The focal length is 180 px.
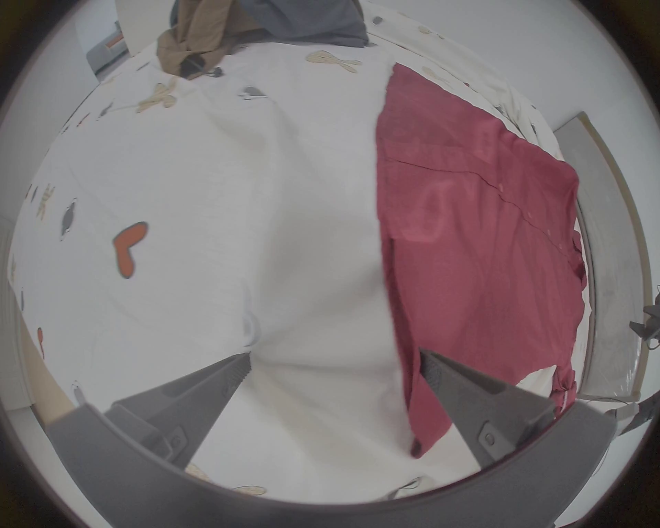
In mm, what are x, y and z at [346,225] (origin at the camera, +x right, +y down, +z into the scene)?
(11, -27, 118)

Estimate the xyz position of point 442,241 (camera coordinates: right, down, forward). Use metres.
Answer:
(0.087, -0.019, 0.124)

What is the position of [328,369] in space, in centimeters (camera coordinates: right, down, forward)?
(-0.1, 6.4, 10.1)

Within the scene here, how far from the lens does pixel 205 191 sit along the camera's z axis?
10.5cm

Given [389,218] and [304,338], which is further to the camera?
[389,218]

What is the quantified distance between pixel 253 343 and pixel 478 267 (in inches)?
7.20

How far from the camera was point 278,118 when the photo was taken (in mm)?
129

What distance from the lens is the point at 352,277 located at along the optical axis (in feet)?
0.368

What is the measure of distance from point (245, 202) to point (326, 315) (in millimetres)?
91

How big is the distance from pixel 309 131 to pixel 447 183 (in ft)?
0.426

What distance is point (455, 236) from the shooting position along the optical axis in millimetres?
126

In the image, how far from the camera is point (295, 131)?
0.129 metres

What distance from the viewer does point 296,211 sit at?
0.115m

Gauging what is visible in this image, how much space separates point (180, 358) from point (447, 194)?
0.235 m

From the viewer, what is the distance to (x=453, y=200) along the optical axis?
5.14 inches

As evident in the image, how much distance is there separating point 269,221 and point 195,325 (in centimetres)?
8.1

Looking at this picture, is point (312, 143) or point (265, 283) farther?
point (312, 143)

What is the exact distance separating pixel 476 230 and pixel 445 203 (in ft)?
0.129

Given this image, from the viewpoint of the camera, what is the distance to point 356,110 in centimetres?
14.9

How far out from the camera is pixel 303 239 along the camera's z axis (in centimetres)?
11.2

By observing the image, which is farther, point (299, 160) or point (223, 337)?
point (299, 160)
